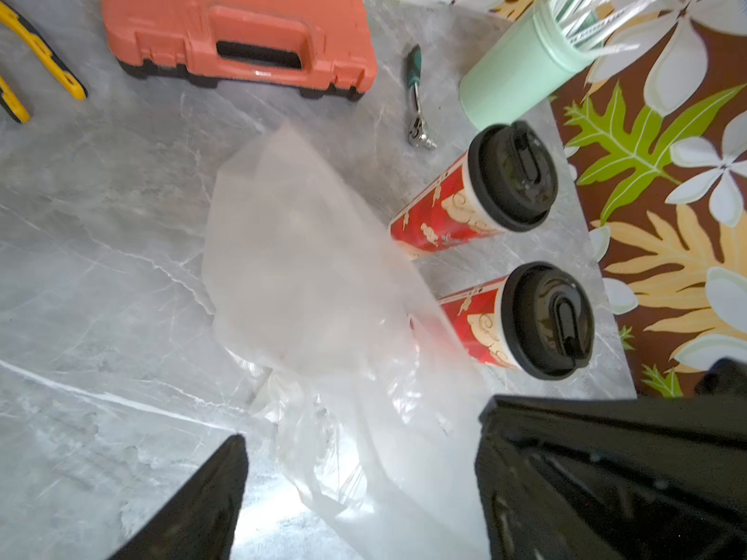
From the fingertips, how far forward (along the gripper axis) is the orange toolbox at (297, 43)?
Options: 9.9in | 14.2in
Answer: 14.2in
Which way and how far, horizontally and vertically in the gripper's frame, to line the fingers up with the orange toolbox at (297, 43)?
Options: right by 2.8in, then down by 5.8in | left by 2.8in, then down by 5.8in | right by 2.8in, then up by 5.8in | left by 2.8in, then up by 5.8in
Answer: left by 2.8in, then up by 5.8in
